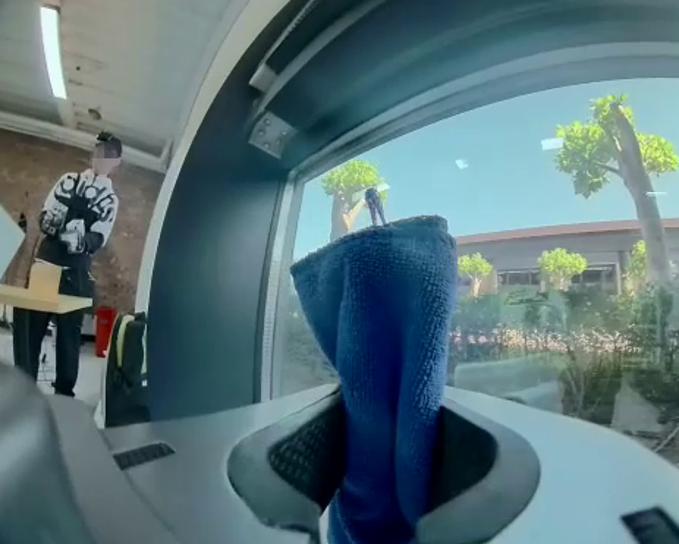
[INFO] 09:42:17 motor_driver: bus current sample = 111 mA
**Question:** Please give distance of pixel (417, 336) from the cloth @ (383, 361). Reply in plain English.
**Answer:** About 0.6 inches apart.

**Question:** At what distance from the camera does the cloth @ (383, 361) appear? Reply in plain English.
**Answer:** Close to 2.8 inches.

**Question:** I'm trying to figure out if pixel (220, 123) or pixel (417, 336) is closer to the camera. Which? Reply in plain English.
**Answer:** Pixel (417, 336) is closest.

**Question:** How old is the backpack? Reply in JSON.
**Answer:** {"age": null, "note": "can't tell from the photo"}

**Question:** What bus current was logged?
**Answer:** The logged bus current was 111 mA.

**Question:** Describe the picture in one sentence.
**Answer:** A gripper holds up a piece of blue fabric in front of a large window with trees and a building outside, while a person stands indoors on the left.

